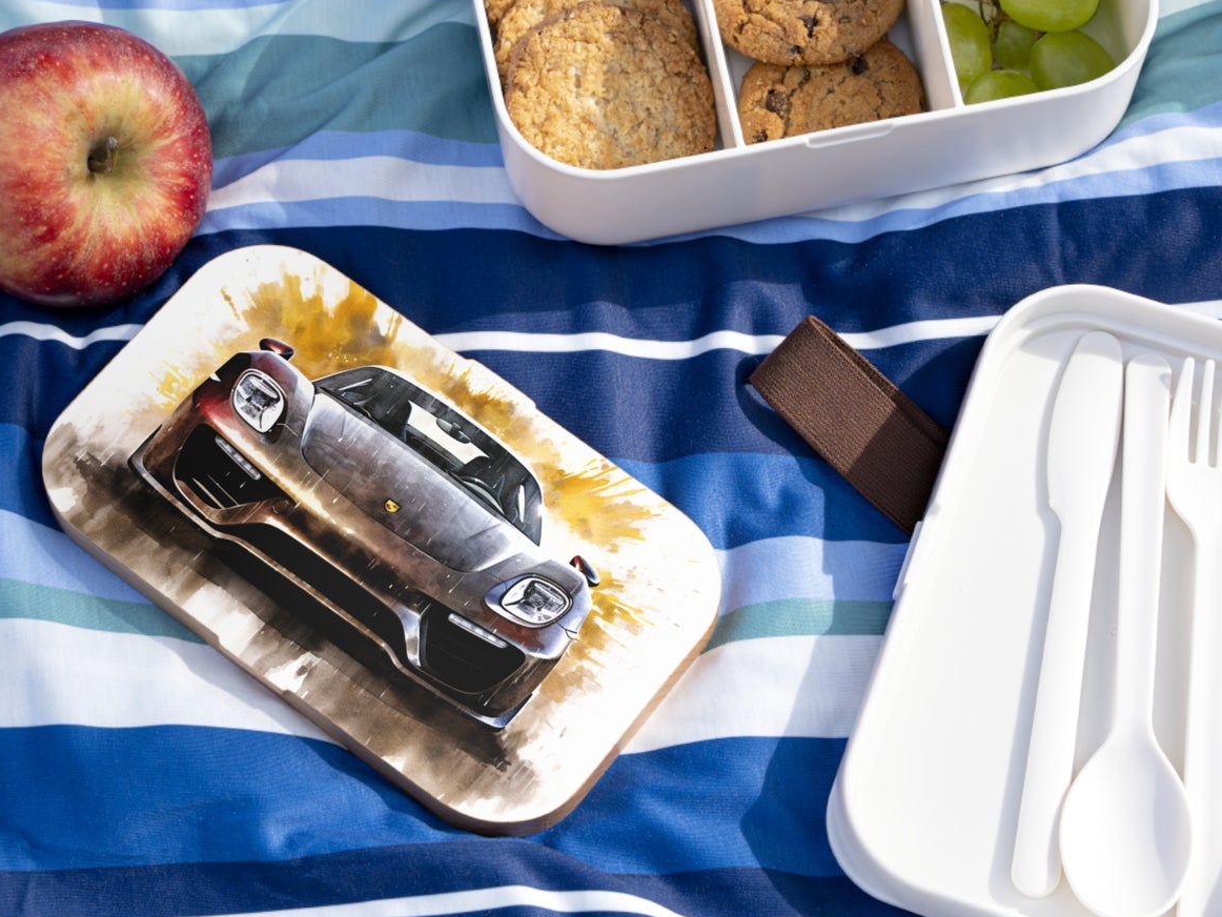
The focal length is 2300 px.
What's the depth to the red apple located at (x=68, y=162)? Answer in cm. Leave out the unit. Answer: 61.5
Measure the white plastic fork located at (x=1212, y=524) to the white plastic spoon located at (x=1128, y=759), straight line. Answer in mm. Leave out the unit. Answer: 66
